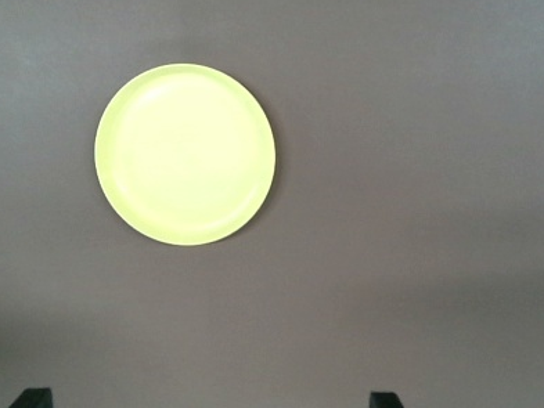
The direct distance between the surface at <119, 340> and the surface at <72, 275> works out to 0.091 m.
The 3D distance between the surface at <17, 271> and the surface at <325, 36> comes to 0.421 m.
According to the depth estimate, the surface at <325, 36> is 0.542 m from the camera.
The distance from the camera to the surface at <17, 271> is 0.589 m.
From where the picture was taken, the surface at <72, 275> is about 0.589 m away.
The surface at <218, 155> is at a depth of 0.558 m.
